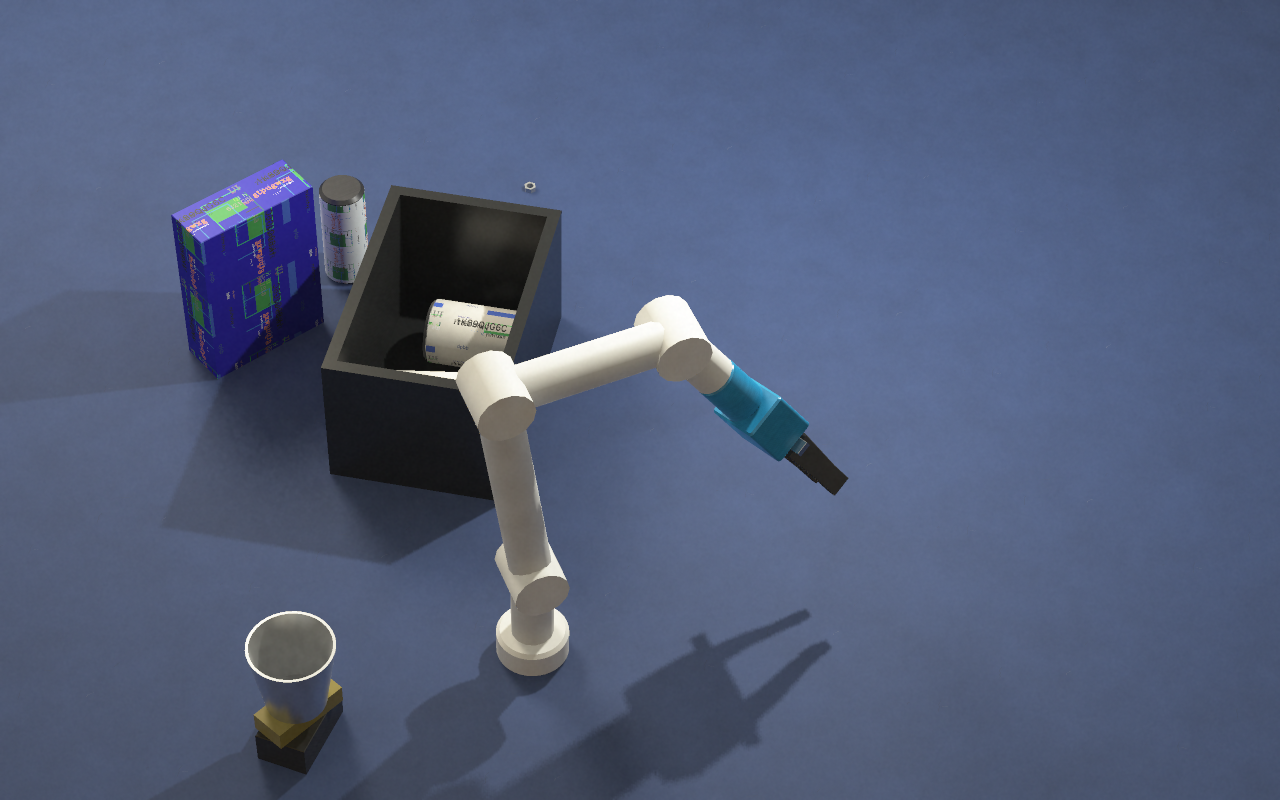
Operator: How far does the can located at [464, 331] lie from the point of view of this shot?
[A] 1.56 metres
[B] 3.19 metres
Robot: B
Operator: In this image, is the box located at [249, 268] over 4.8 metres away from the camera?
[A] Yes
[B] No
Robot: B
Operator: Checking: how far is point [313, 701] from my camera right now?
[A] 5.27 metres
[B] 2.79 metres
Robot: B
